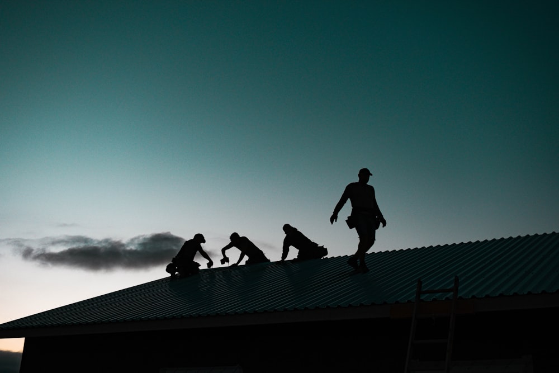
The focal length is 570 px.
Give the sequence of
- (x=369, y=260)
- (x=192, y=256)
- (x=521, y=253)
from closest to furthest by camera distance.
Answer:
1. (x=521, y=253)
2. (x=369, y=260)
3. (x=192, y=256)

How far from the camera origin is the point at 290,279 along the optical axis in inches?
512

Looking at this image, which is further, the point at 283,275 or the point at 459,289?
the point at 283,275

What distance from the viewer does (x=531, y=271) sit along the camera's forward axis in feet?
30.2

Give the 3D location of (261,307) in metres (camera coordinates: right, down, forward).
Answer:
(-0.32, 2.11, 9.93)

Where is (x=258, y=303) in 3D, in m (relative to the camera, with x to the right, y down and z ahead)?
(-0.39, 2.15, 10.48)

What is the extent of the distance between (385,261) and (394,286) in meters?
3.38

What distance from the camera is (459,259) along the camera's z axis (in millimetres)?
11781

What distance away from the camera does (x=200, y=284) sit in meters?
15.2

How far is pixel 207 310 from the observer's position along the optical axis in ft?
35.3

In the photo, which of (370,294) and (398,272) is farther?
(398,272)

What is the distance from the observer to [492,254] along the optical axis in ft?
38.4

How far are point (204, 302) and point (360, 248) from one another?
11.2ft

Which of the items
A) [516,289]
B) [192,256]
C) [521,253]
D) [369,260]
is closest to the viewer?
[516,289]

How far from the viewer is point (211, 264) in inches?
697

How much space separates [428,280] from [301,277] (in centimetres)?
372

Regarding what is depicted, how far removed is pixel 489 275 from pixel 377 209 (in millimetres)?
2843

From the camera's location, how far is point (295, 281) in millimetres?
12523

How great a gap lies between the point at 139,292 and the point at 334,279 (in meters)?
6.68

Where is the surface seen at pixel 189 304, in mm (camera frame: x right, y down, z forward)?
(-1895, 2491, 12008)

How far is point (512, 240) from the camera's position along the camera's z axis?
13.1m

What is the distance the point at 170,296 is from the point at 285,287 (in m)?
3.40

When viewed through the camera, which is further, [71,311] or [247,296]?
[71,311]
